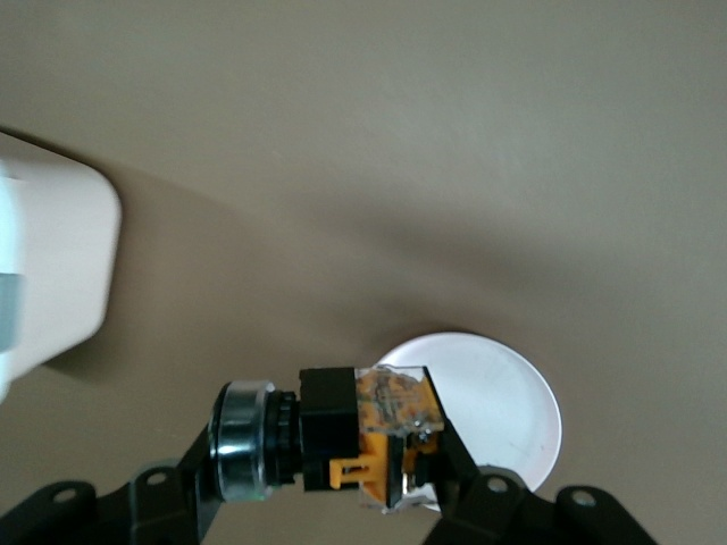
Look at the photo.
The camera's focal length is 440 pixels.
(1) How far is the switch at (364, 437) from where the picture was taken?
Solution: 12.2 cm
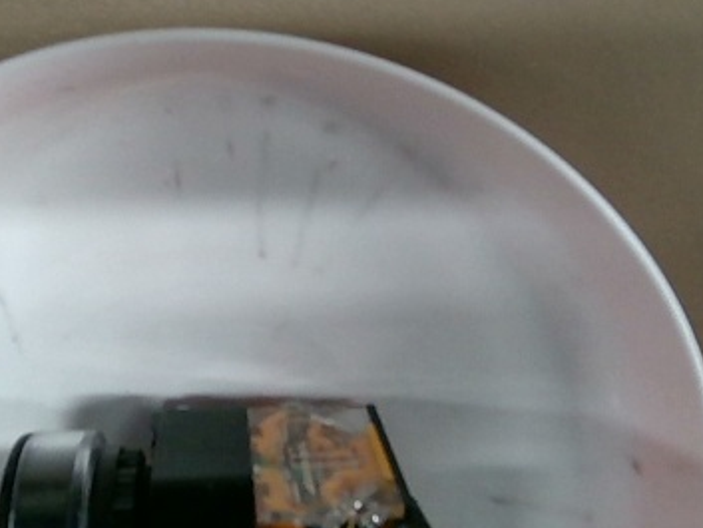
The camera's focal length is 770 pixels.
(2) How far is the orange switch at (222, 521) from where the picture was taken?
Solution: 12.1 cm
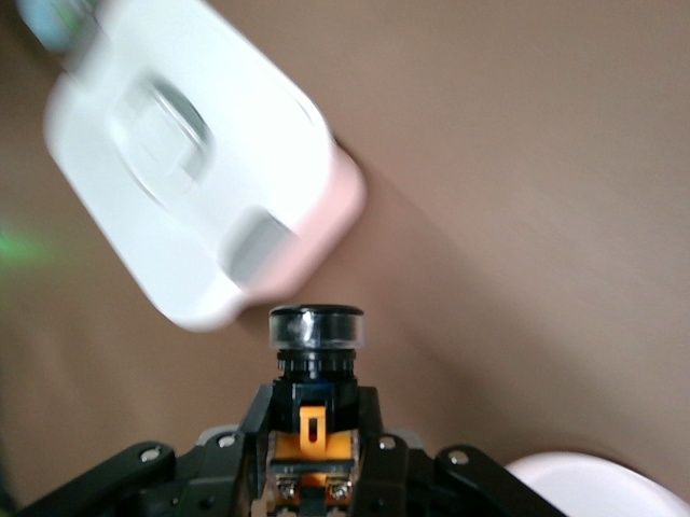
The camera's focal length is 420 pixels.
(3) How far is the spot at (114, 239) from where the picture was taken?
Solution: 41.6 cm
